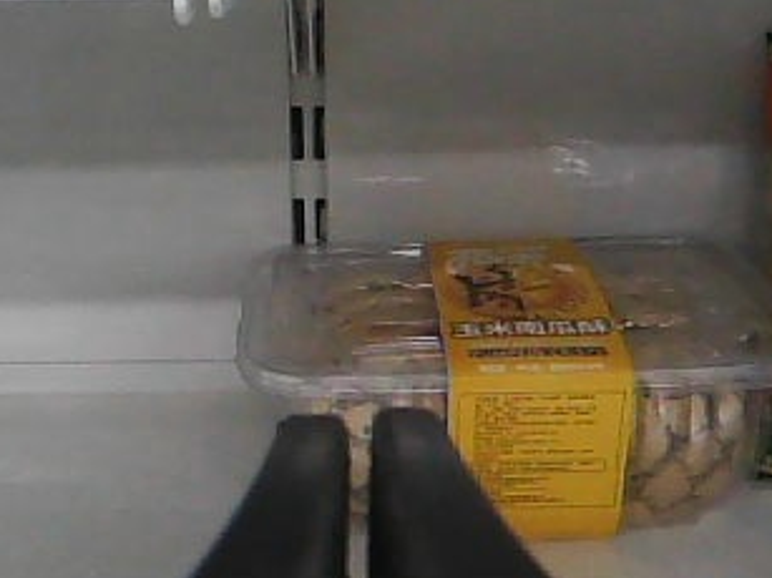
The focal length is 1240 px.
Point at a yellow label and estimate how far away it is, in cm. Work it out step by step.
Pixel: (529, 380)
Opposite edges: (448, 398), (635, 377)
Size in pixels = sqrt((635 - 448)**2 + (398 - 377)**2) = 188 px
Physical size ~ 7.4 cm
Distance = focal length * physical size / size in pixels = 1240 * 7.4 / 188 = 48.8 cm
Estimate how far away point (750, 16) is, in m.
0.617
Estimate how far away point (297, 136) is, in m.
0.640
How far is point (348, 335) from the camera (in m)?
0.535
